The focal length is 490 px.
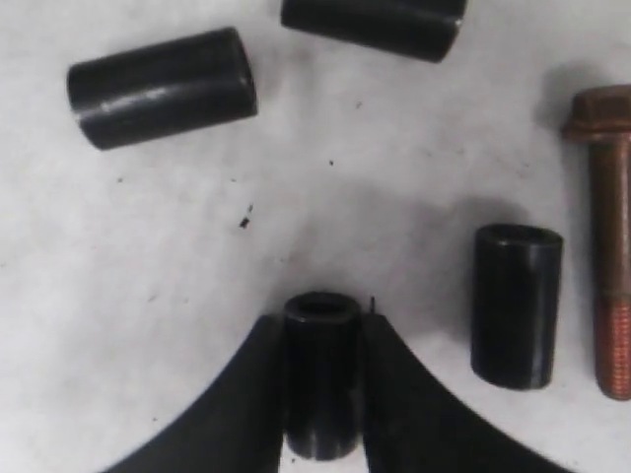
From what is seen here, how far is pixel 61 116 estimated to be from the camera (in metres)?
0.11

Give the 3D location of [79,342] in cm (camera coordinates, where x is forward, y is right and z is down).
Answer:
(12.2, -5.9, 3.2)

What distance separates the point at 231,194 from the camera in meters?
0.12

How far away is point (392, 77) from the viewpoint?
112mm

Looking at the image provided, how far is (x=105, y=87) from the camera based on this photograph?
0.307 feet

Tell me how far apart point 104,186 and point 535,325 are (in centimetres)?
10.2

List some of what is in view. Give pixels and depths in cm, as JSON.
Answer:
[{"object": "copper bolt", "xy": [610, 246], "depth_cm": 11.1}, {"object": "upright black sleeve", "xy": [320, 365], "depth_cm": 10.2}]

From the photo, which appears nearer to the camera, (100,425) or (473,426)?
(473,426)

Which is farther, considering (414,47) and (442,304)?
(442,304)

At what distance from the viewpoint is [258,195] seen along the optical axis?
11.6 centimetres

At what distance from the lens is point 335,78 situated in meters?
0.11

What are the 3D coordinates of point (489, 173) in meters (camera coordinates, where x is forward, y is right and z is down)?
(0.118, 0.042, -0.010)

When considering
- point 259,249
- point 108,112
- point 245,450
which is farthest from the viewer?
point 259,249

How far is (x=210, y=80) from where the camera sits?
0.308ft

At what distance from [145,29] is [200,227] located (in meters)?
0.05

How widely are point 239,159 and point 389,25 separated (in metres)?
0.04

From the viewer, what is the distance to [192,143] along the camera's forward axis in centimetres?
11.3
